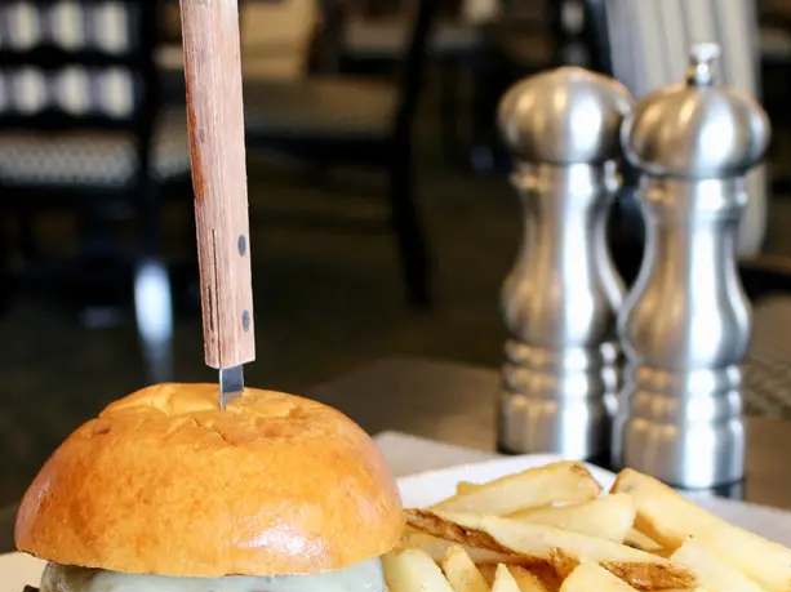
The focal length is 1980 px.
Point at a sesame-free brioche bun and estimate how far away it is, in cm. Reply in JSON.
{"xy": [212, 489], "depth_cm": 55.7}
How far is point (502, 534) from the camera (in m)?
0.606
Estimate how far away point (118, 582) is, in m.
0.572
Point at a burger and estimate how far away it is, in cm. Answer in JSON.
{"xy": [212, 582], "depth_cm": 57.2}
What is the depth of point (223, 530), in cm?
55.3
